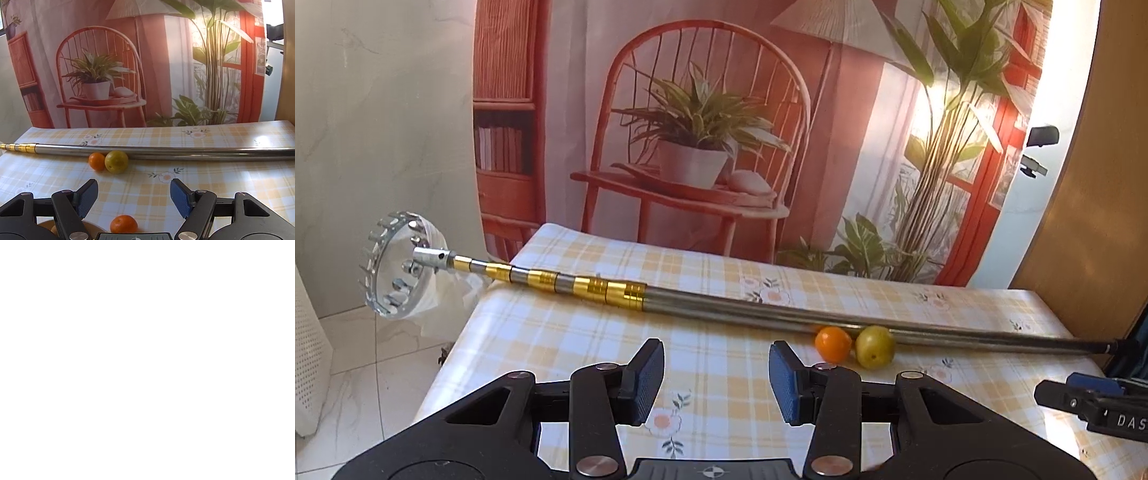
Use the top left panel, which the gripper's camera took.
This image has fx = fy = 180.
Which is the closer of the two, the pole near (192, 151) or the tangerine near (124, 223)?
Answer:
Going with the tangerine.
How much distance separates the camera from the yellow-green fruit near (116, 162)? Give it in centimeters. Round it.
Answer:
The depth is 34 cm.
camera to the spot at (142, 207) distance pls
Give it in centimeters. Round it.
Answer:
I'd say 28 cm.
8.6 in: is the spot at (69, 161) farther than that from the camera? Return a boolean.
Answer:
True
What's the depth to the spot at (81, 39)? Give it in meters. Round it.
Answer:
It's roughly 0.70 m from the lens.
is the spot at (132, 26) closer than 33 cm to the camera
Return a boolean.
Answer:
False
